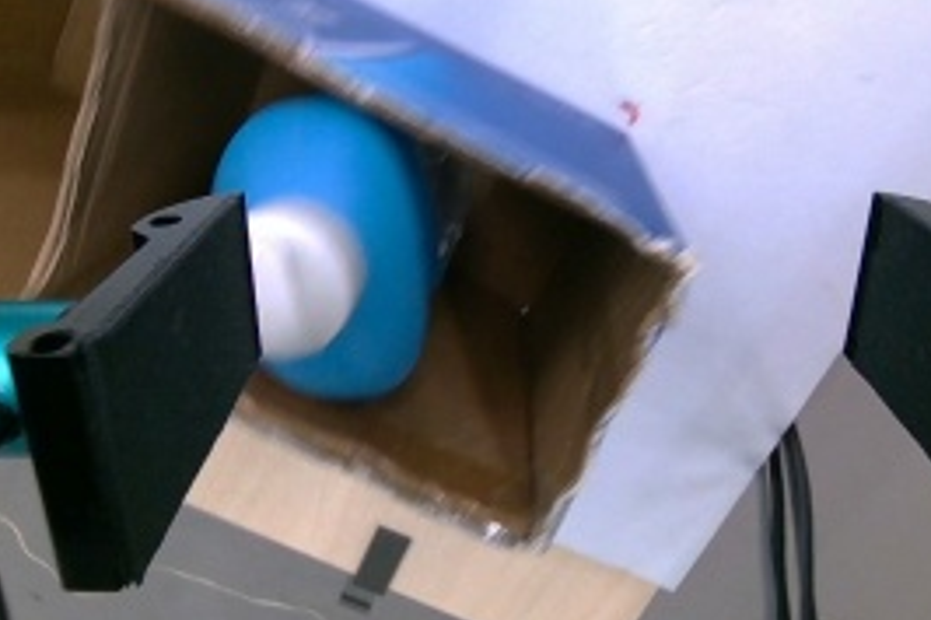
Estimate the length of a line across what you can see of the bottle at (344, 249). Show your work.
True span ≈ 7.9 cm
Opposite edges: (302, 100), (384, 390)
Span in the image = √((384 − 302)² + (390 − 100)²) = 301 px
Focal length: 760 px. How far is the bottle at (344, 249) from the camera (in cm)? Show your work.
Depth = focal length × true span / span in the image = 760 × 7.9 / 301 = 19.9 cm
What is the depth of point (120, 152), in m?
0.213
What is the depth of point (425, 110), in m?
0.182
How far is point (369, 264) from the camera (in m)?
0.182
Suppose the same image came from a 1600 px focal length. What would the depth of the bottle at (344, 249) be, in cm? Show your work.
Depth = focal length × true span / span in the image = 1600 × 7.9 / 301 = 42.0 cm
